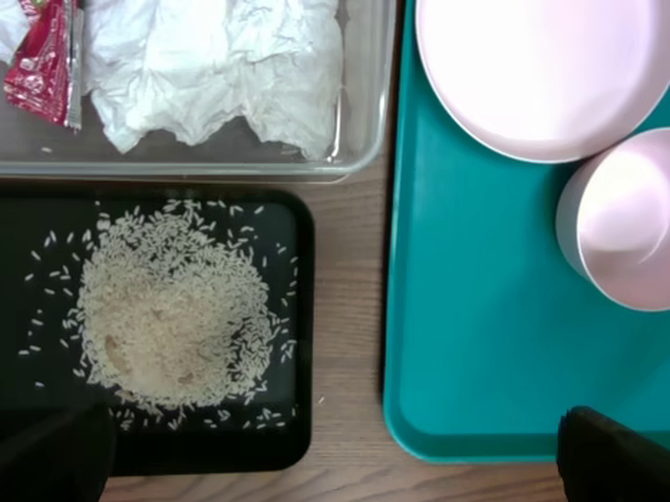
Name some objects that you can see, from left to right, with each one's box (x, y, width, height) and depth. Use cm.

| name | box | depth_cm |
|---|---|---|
| red foil wrapper | [4, 0, 79, 131] | 25.0 |
| white rice pile | [73, 201, 207, 212] | 32.4 |
| crumpled white tissue | [83, 0, 260, 161] | 27.4 |

